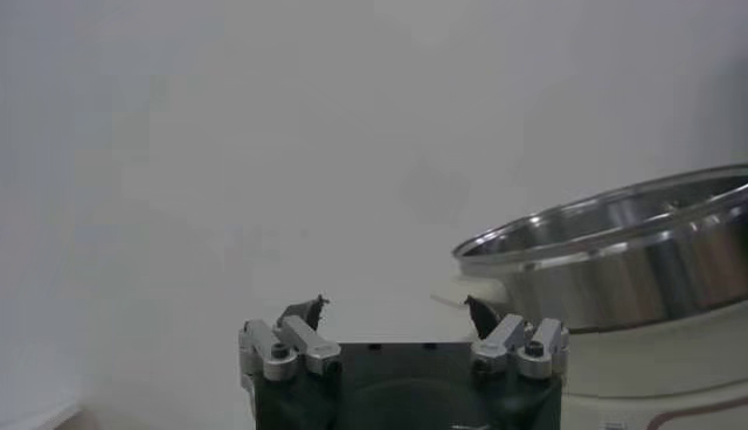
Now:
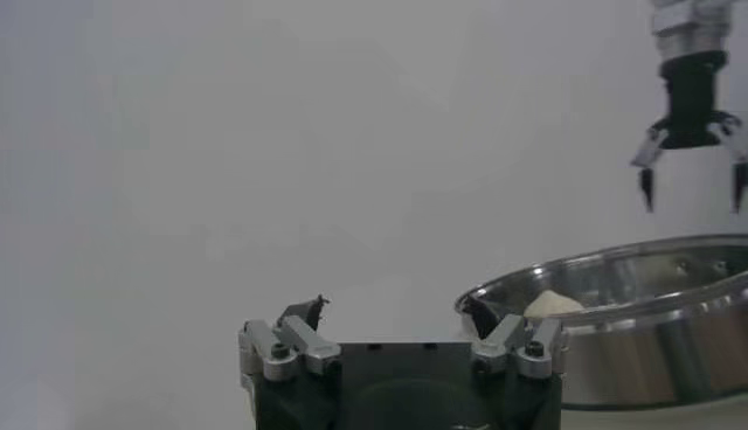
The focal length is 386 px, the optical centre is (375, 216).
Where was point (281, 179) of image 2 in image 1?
[275, 144]
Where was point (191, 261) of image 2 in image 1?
[191, 229]
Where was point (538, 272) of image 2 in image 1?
[535, 221]
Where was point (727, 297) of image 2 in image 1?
[715, 216]
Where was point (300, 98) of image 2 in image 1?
[290, 61]
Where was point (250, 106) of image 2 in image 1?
[240, 71]
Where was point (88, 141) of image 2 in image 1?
[79, 114]
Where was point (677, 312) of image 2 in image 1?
[666, 233]
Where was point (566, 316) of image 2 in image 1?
[559, 245]
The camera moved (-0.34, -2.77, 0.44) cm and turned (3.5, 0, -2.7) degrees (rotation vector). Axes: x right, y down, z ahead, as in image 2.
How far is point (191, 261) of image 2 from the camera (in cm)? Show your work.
In image 1: (191, 229)
Lens distortion: small
Corrected for the turn = (191, 229) rotated by (-3.5, 0, 2.7) degrees = (189, 244)
Shift in y = 244 - 261 = -17 px
Pixels from centre = 244 - 216 = 28 px
Depth = (focal length × move down - pixels from centre × move ahead) / shift = (386 × (-2.77) - 28 × 0.44) / (-17) = (-1069.22 - 12.32) / (-17) = -1081.54 / (-17) = 63.6 cm
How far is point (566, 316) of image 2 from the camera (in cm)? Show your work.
In image 1: (559, 245)
Lens distortion: small
Corrected for the turn = (559, 245) rotated by (-3.5, 0, 2.7) degrees = (558, 278)
Shift in y = 278 - 316 = -38 px
Pixels from centre = 278 - 216 = 62 px
Depth = (focal length × move down - pixels from centre × move ahead) / shift = (386 × (-2.77) - 62 × 0.44) / (-38) = (-1069.22 - 27.28) / (-38) = -1096.5 / (-38) = 28.9 cm
